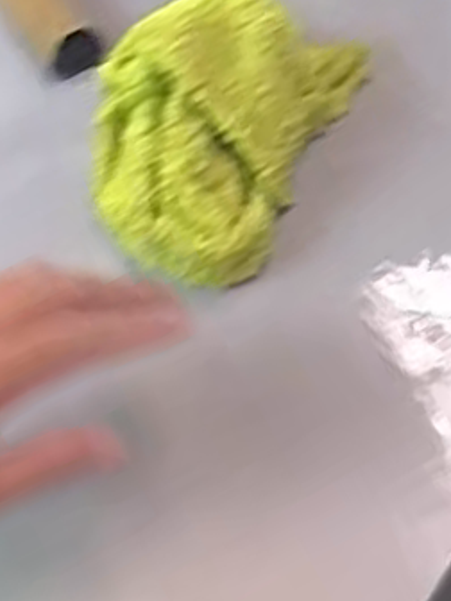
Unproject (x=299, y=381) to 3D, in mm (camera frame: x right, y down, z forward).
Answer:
(36, 39, 526)

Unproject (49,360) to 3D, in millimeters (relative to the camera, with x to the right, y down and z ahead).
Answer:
(-67, 23, 415)

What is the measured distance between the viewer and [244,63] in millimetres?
526

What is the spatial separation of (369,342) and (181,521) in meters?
0.12

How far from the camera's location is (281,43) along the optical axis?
53.8cm

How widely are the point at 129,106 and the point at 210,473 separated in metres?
0.18

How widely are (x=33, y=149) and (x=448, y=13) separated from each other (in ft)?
0.77

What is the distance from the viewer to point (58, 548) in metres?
0.52

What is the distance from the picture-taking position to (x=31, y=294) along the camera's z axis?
1.401 ft

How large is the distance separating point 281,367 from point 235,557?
0.307ft

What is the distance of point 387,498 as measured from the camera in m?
0.50

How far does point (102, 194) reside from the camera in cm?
55.9

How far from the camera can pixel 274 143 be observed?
1.739 feet

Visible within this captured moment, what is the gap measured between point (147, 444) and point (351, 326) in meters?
0.11

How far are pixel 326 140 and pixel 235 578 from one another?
0.23 meters

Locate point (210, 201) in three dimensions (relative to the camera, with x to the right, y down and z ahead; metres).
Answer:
(-0.007, -0.046, 0.525)

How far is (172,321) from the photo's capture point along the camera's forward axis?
0.43m

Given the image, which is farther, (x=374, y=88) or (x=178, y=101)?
(x=374, y=88)

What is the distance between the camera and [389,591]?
48.2 centimetres

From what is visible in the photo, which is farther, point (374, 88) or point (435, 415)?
point (374, 88)
